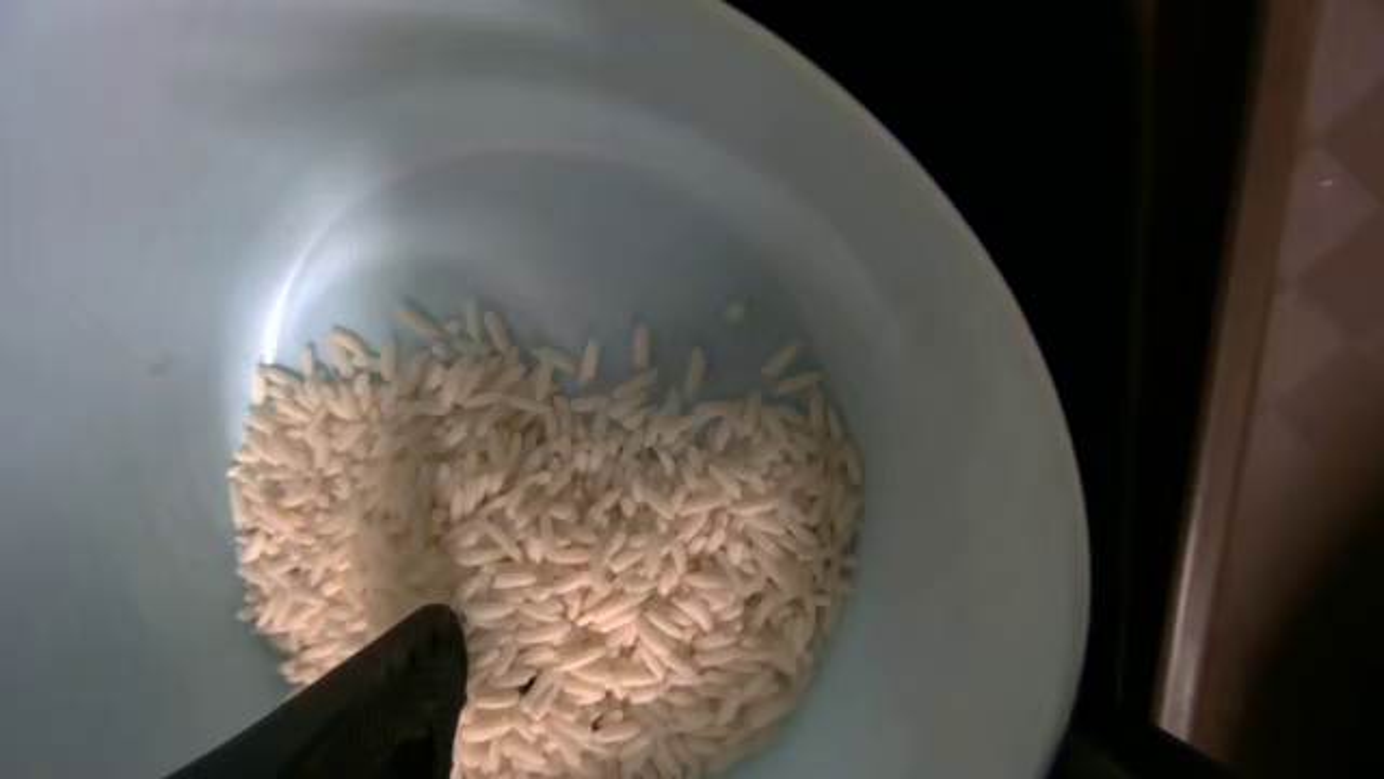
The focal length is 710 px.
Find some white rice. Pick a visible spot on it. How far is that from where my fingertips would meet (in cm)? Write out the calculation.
Where the fingertips would meet: pixel (690, 639), depth ≈ 9.5 cm
White rice: pixel (628, 544), depth ≈ 9.6 cm
Forward = object depth − fingertip depth = 9.6 − 9.5 = 0.1 cm
Right of the fingertips ≈ -0.9 cm
Down from the fingertips ≈ -1.3 cm
Distance = √(forward² + right² + down²) = √(0.1² + (-0.9)² + (-1.3)²) = 1.6 cm
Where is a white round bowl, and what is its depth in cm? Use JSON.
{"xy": [286, 163], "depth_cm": 9.5}
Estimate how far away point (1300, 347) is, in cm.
9.5
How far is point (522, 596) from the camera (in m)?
0.096
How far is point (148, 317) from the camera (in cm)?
9.7
